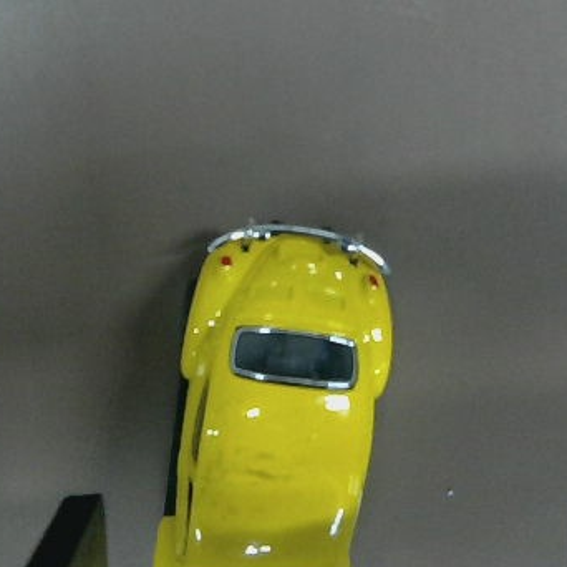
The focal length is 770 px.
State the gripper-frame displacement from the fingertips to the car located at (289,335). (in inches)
Left 0.4 inches / up 1.5 inches / back 0.1 inches

